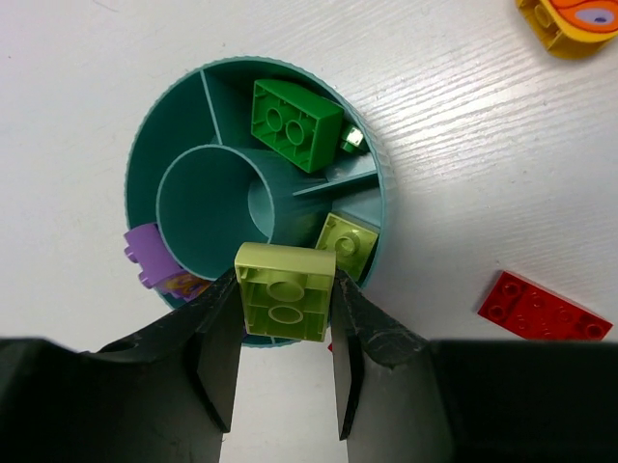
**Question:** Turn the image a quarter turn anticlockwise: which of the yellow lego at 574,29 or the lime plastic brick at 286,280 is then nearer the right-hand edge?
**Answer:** The lime plastic brick

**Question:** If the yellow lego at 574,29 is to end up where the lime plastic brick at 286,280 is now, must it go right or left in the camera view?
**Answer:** Left

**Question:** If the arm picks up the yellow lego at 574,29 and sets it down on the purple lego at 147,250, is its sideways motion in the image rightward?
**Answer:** No

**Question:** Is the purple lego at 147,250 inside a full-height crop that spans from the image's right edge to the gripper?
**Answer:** No

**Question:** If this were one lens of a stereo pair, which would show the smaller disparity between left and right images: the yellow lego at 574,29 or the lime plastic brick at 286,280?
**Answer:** The yellow lego

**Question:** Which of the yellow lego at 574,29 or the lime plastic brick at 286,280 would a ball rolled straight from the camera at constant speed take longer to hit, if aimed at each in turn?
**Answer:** The yellow lego

